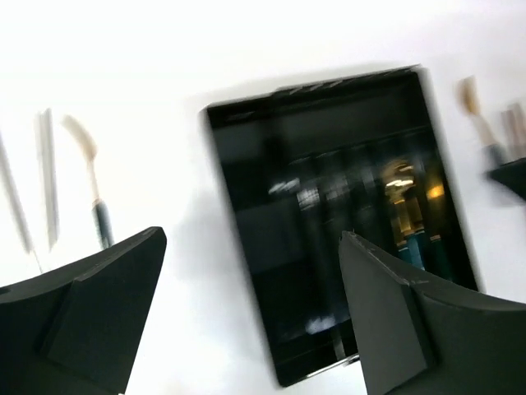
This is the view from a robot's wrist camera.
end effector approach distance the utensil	18.1 centimeters.
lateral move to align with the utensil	19.3 centimeters to the left.
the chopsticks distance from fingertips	31.3 centimeters.
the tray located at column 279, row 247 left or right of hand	Right.
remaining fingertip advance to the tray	13.3 centimeters.
